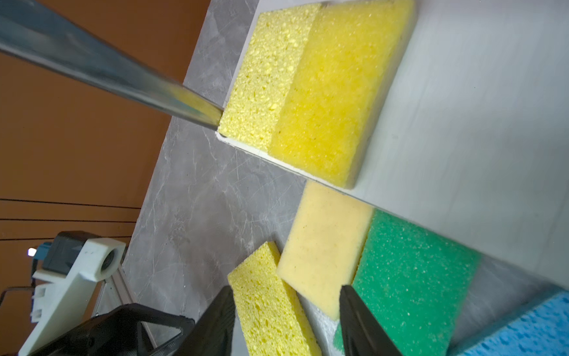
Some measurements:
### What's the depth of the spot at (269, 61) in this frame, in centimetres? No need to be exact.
19

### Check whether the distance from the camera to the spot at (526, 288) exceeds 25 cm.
No

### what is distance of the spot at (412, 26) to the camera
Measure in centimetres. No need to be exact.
13

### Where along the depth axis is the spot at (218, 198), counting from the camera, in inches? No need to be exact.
13

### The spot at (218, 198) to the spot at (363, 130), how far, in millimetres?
259

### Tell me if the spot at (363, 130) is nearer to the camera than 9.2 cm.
No

